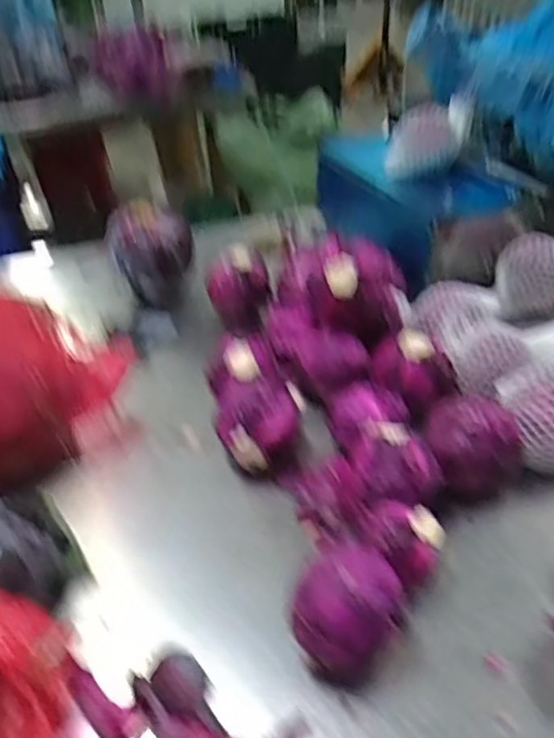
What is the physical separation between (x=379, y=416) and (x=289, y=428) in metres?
0.116

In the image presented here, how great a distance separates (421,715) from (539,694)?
11.6 cm

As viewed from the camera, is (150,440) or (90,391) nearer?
(150,440)

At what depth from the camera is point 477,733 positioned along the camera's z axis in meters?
0.537

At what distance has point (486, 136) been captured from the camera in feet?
4.230

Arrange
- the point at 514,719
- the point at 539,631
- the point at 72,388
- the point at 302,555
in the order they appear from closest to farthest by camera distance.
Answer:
the point at 514,719
the point at 539,631
the point at 302,555
the point at 72,388

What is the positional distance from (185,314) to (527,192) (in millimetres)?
671

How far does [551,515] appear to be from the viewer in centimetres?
75.6

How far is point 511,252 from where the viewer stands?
1.125m

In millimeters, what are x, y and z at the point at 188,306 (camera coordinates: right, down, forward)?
(-177, -121, 1276)

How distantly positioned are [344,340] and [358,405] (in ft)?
0.406

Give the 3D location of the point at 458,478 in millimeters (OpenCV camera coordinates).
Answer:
(222, 135, 761)

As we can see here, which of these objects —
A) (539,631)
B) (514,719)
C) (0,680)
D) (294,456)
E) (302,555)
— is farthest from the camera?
(294,456)

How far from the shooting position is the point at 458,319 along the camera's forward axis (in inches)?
36.80

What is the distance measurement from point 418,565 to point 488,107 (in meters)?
0.947

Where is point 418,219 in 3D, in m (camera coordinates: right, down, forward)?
(0.264, -0.273, 1.223)

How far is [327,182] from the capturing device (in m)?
1.551

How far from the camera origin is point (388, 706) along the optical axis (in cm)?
56.2

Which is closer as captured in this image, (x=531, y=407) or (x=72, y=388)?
(x=531, y=407)

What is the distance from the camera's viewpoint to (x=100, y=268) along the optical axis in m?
1.378

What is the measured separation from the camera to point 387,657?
1.986ft

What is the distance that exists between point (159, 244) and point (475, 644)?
2.939 ft

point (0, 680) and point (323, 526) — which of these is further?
point (323, 526)
